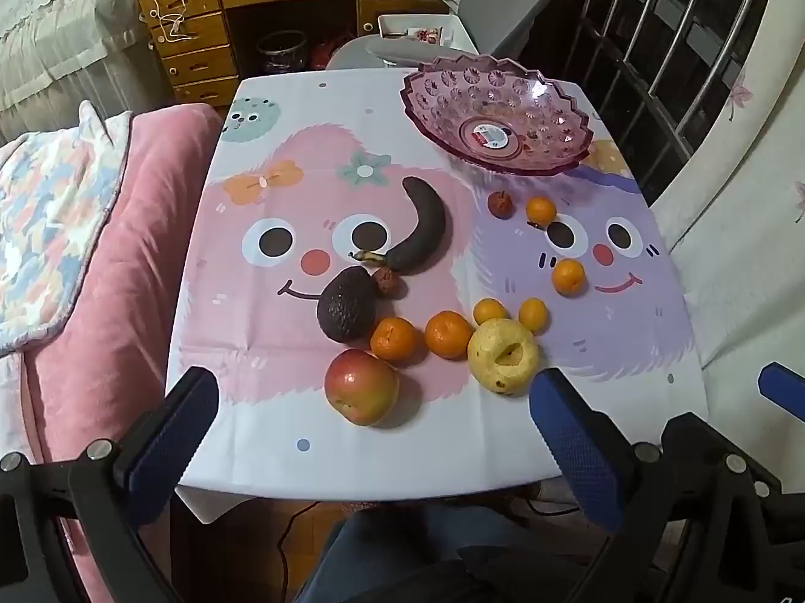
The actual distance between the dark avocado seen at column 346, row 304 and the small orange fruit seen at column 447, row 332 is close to ten centimetres.
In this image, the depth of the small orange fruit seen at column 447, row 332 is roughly thirty-five centimetres.
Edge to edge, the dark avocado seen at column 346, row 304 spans five centimetres.
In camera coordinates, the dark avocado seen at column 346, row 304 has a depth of thirty-five centimetres.
